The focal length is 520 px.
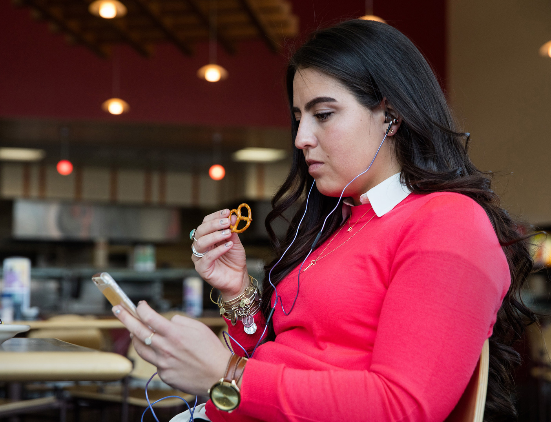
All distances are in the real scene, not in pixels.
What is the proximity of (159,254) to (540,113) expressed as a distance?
5.86 m

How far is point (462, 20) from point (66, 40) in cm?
409

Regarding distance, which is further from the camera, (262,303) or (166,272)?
(166,272)

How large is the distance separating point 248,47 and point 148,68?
1.04 m

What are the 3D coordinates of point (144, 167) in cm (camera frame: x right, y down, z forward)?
(-207, -68, 827)

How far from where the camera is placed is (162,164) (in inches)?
316

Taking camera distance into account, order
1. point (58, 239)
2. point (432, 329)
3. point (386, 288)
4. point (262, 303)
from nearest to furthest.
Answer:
1. point (432, 329)
2. point (386, 288)
3. point (262, 303)
4. point (58, 239)

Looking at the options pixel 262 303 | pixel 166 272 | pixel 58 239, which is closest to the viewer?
pixel 262 303

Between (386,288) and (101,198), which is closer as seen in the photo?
(386,288)

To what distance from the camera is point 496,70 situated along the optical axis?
5387 millimetres

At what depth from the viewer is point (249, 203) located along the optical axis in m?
7.73

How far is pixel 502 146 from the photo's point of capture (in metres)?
5.30

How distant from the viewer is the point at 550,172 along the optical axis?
4.86m

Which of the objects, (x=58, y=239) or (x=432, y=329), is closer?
(x=432, y=329)

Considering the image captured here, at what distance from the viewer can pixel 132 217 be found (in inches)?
318

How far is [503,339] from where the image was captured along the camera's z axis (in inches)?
39.2

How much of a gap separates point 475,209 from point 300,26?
197 inches

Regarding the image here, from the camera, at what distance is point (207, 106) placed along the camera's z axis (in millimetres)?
5414

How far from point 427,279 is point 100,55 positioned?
4.68 m

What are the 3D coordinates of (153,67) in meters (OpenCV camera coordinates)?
(-1.25, -1.47, 5.37)

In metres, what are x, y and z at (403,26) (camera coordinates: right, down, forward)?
(1.35, -1.95, 5.55)

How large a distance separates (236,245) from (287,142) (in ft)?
16.9

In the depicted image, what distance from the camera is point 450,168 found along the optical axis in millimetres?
976
